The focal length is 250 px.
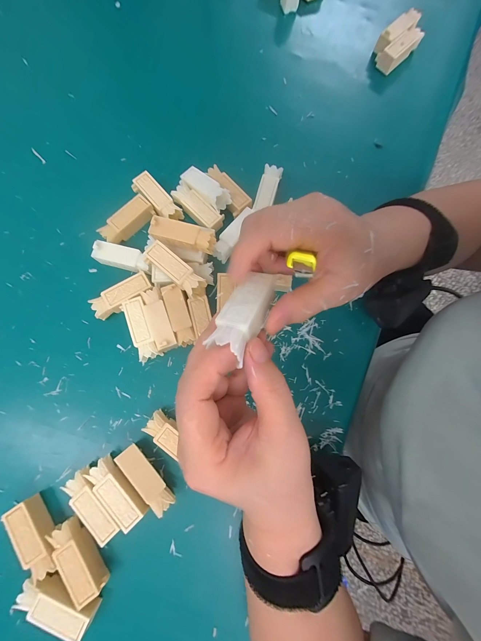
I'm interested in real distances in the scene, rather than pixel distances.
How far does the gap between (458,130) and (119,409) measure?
1.738 m

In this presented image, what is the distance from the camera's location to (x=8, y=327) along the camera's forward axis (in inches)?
10.17

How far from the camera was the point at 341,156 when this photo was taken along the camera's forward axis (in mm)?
308

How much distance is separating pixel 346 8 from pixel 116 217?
0.434m

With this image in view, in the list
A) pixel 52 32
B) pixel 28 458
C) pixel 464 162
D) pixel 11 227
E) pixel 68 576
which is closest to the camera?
pixel 68 576

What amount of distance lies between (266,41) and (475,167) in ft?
4.341

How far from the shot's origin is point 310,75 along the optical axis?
0.314 m

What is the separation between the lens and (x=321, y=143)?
12.19 inches

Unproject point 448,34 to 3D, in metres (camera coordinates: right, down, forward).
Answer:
(0.286, -0.393, 0.343)

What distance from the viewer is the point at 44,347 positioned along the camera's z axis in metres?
0.256

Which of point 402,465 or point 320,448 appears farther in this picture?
point 320,448

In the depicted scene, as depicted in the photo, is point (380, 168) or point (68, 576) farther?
point (380, 168)

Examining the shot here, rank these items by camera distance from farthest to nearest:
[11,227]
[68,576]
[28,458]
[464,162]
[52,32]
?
[464,162]
[52,32]
[11,227]
[28,458]
[68,576]

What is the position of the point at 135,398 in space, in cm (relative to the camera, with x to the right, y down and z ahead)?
(-10.4, 7.8, 24.8)

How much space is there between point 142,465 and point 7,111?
0.439 m

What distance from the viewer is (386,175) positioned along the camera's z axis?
30.6cm

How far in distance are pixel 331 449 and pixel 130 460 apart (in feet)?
0.601

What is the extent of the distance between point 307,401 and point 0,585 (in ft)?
1.027

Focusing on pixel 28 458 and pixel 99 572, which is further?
pixel 28 458

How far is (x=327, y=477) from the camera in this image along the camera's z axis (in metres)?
0.193

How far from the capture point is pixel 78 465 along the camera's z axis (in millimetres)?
236

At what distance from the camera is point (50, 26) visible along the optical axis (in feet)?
1.097

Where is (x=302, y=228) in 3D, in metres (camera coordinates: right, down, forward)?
(0.034, -0.050, 0.136)
